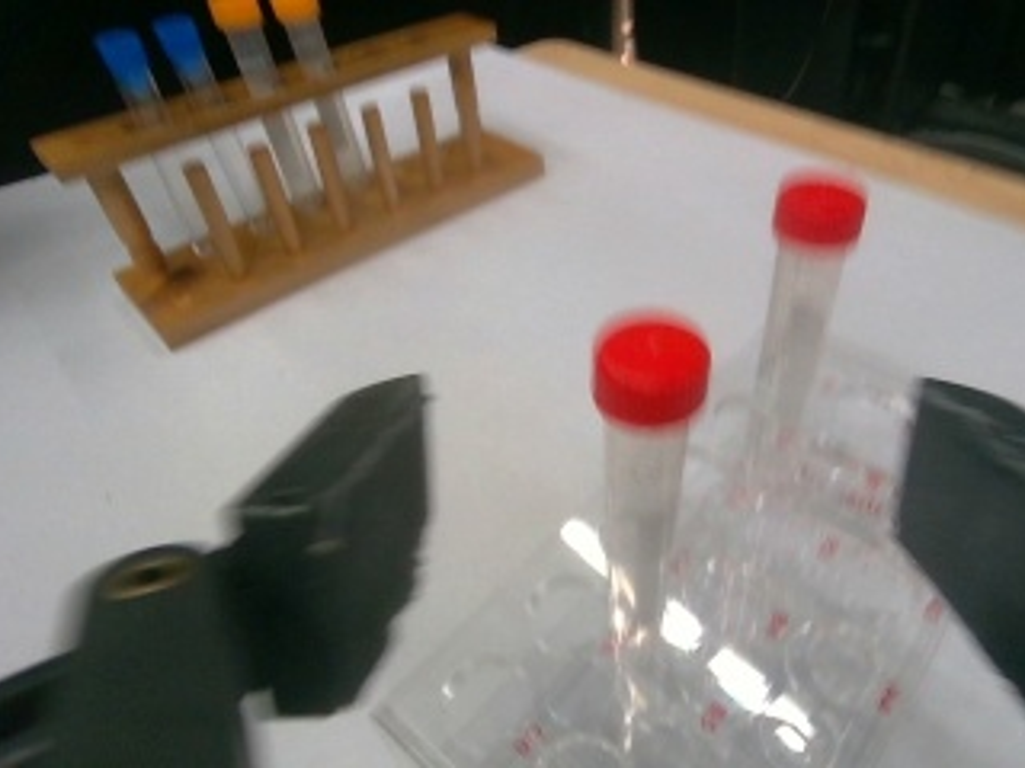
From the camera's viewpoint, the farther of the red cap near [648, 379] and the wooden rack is the wooden rack.
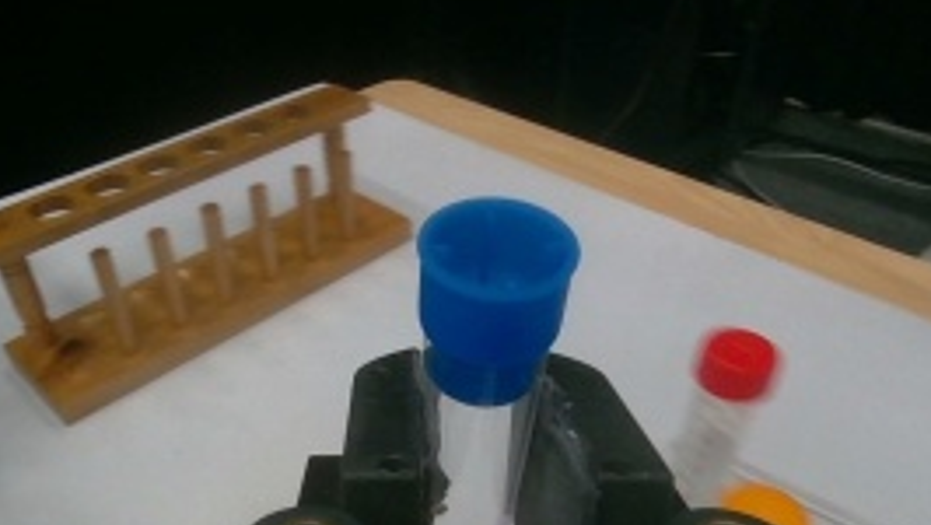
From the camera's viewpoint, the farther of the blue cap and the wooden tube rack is the wooden tube rack.
